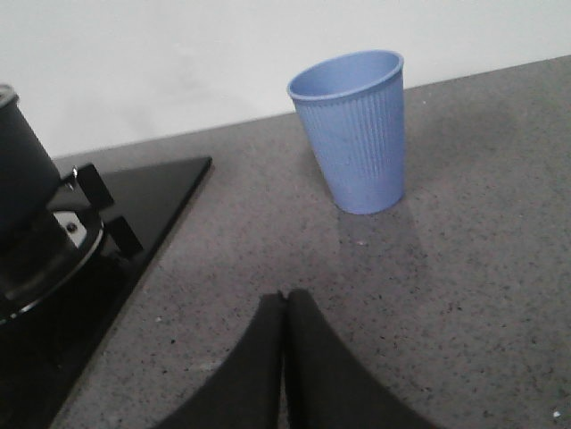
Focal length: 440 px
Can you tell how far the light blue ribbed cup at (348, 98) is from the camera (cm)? 27.2
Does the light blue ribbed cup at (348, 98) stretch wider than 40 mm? yes
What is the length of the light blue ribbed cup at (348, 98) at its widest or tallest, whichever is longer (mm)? 120
